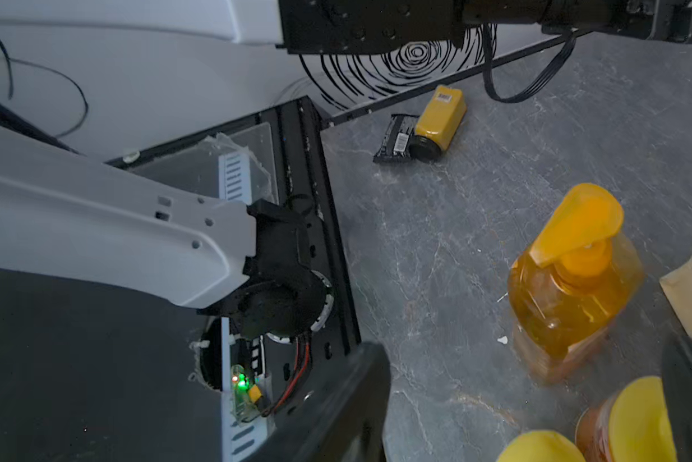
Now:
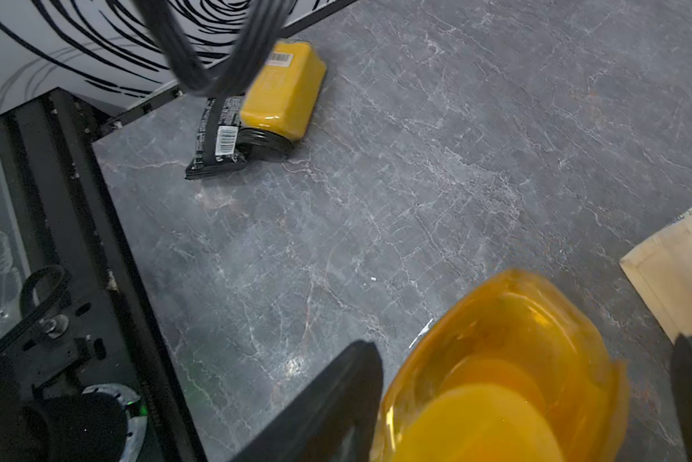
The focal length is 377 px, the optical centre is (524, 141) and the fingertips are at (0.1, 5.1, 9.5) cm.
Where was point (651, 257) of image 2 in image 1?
[685, 279]
